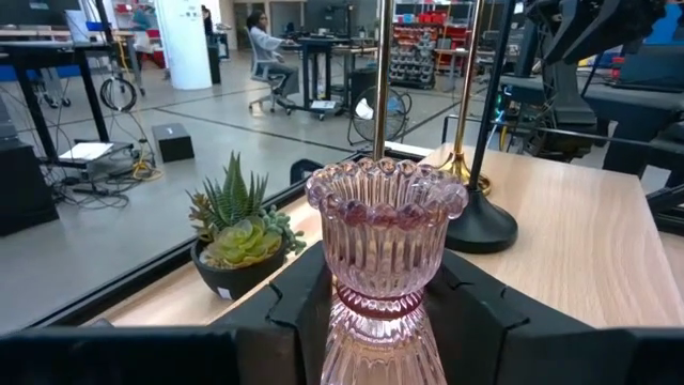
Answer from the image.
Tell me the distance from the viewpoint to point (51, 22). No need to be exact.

About 238 cm

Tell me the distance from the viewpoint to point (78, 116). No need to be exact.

About 373 cm

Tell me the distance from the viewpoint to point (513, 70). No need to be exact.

About 111 cm

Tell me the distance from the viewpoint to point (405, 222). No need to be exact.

About 7 cm

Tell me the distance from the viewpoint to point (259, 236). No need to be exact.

About 36 cm

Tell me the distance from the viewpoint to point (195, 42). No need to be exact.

About 520 cm

